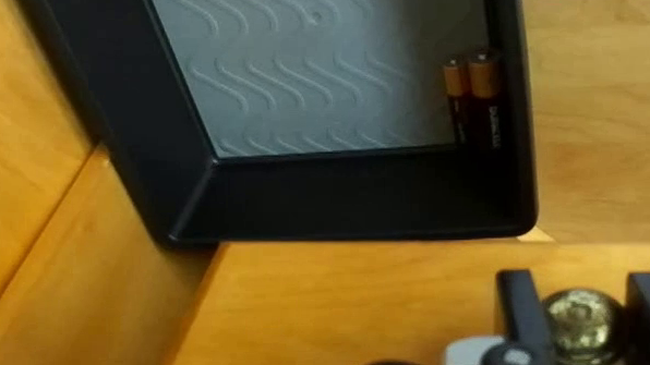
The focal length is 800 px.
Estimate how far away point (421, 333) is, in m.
0.190
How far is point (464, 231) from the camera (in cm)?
33.4
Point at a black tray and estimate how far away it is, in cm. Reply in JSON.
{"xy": [250, 77], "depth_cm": 34.8}
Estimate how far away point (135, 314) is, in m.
0.345
